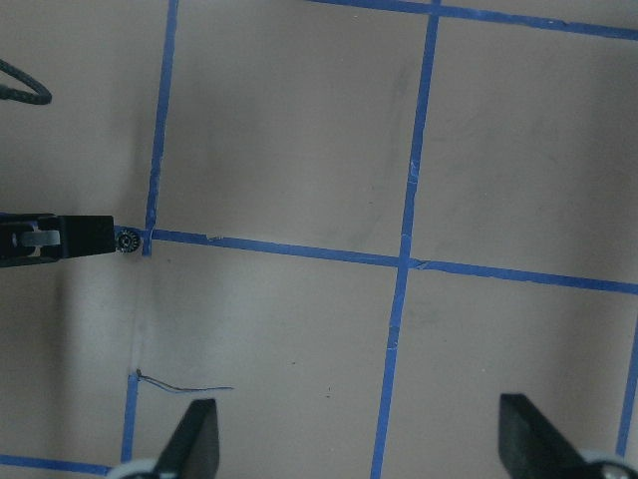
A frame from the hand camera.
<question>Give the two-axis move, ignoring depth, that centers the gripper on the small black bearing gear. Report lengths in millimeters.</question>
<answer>199 mm left, 25 mm up.</answer>
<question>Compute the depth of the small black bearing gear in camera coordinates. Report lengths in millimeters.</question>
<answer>446 mm.</answer>
